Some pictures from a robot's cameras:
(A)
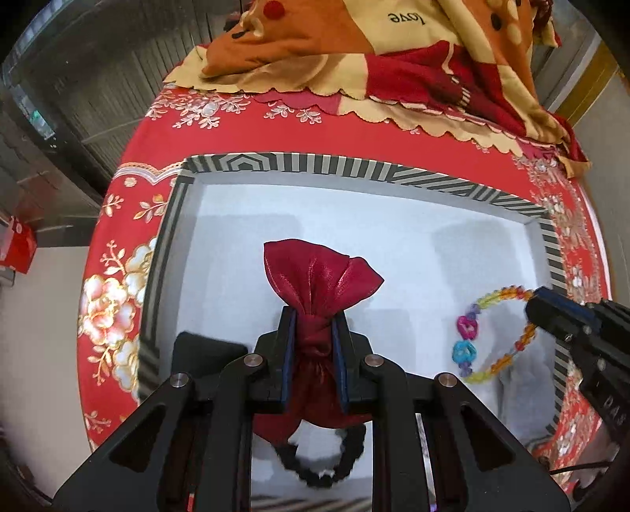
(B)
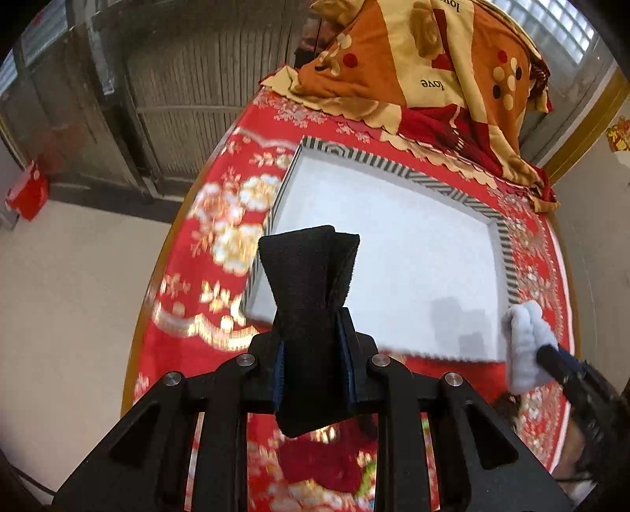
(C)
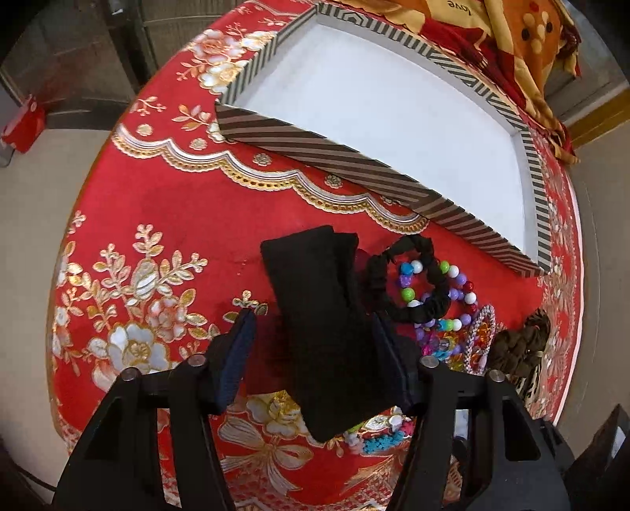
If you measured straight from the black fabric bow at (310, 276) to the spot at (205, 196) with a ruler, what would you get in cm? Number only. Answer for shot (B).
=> 19.8
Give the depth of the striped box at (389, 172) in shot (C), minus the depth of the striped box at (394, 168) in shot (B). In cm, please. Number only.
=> -15.9
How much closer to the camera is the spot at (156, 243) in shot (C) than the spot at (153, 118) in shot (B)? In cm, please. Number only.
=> 56.9
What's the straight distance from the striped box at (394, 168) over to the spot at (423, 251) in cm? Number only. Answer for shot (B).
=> 11.4
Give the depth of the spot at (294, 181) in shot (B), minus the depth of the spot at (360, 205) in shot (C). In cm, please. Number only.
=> 12.5
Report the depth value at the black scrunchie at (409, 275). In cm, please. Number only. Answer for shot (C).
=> 15.3
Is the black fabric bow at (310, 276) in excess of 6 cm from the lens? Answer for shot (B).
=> Yes
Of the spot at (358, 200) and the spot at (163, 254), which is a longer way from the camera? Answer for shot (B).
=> spot at (358, 200)
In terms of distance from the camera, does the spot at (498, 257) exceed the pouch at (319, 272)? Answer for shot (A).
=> Yes
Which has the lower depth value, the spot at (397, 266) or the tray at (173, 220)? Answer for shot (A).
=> tray at (173, 220)
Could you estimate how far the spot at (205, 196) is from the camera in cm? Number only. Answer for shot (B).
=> 24.9
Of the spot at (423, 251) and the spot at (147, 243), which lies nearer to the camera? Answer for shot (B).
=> spot at (423, 251)
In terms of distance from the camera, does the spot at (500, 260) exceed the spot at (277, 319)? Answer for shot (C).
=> Yes
